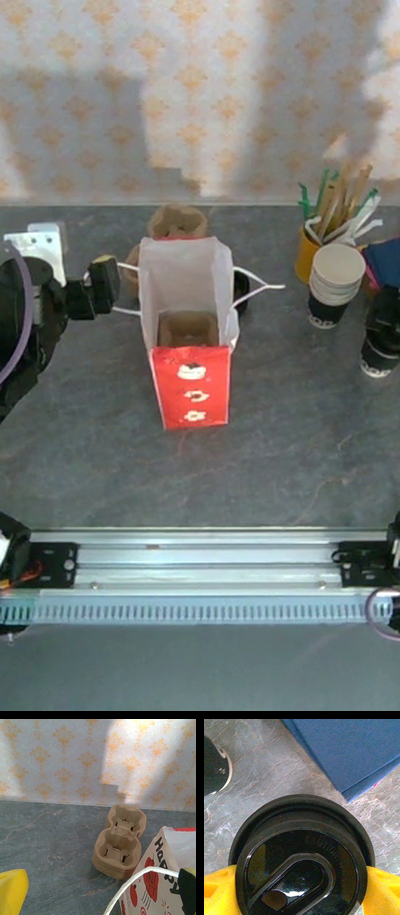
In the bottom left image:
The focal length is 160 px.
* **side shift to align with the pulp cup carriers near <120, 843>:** 4.8 centimetres to the right
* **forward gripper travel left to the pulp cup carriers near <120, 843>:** 27.6 centimetres
